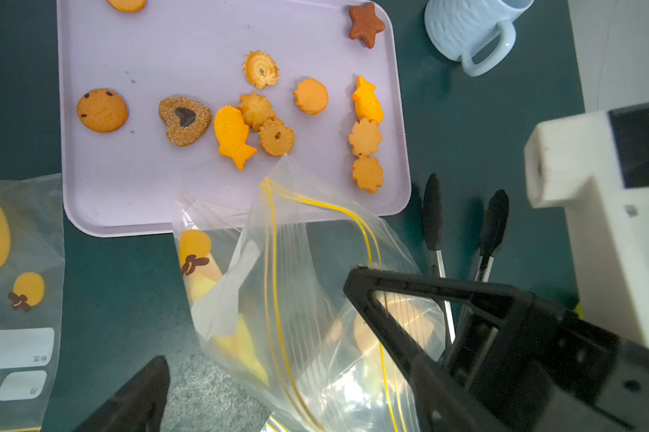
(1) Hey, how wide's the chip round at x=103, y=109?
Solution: Probably around 4.4 cm.
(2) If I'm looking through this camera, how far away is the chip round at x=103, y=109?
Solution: Approximately 25.8 cm.
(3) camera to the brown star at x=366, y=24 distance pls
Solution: The depth is 33.6 cm.
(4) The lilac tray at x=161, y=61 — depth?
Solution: About 28.1 cm.
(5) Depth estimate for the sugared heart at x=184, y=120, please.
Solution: About 27.6 cm from the camera.
